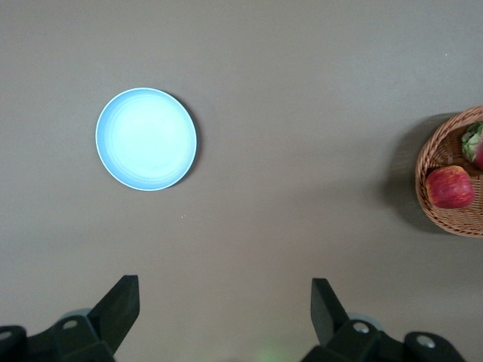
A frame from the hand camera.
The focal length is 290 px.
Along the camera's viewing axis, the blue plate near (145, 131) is 582 millimetres out.
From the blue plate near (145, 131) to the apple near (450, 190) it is 555 millimetres.
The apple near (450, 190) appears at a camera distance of 470 millimetres.
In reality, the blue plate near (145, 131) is 199 millimetres wide.
